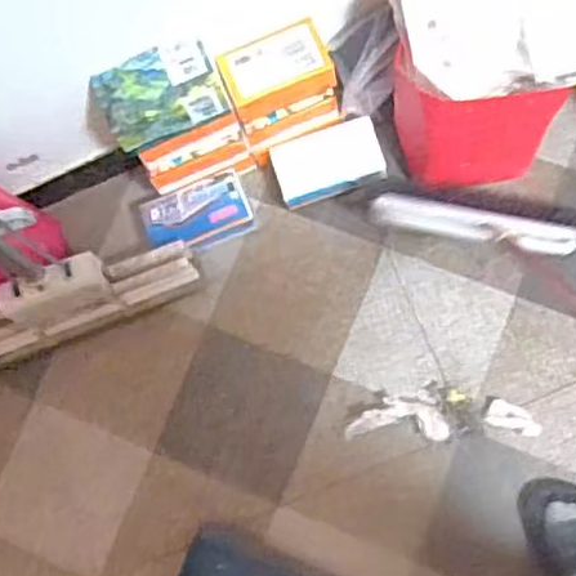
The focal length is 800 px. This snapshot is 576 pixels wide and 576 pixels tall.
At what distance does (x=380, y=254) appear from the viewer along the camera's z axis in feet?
4.103

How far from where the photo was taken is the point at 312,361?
1.231 m

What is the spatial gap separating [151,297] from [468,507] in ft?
1.844

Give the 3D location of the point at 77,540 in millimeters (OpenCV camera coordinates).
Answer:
(-340, 409, 1297)

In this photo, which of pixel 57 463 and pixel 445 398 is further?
pixel 57 463

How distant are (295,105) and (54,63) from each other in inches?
13.18

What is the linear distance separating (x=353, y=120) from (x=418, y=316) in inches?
12.16

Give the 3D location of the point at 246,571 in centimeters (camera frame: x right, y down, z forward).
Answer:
(-6.1, 41.8, 117.0)

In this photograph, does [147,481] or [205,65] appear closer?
[205,65]

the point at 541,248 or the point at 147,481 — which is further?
the point at 147,481

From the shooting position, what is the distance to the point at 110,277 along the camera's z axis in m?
1.199

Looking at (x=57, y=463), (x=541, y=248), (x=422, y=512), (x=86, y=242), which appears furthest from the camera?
(x=86, y=242)

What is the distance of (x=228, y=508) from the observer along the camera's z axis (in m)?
1.206

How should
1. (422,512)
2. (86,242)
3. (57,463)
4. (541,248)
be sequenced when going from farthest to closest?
1. (86,242)
2. (57,463)
3. (422,512)
4. (541,248)

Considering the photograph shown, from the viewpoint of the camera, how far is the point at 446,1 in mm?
1005

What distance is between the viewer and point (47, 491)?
1304 mm

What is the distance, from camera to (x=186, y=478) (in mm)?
1230

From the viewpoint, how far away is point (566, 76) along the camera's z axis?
3.263ft

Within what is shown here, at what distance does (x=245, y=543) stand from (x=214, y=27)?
29.41 inches

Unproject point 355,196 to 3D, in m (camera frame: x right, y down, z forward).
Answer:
(0.103, -0.139, 1.237)

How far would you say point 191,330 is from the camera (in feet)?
4.157

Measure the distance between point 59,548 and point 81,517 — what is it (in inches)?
2.33

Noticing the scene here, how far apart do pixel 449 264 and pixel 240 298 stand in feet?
1.070
